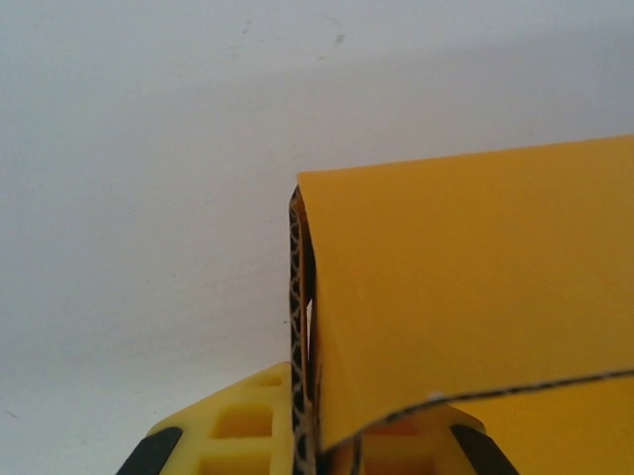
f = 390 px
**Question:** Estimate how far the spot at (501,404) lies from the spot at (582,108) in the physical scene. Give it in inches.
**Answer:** 4.5in.

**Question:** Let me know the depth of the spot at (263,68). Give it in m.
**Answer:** 0.153m.

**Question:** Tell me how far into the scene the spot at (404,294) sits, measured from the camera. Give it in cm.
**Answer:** 6.7cm.

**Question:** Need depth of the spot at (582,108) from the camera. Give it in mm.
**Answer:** 149mm.

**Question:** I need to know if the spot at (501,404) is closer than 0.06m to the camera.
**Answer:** No.

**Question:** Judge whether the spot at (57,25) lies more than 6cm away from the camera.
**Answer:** Yes.

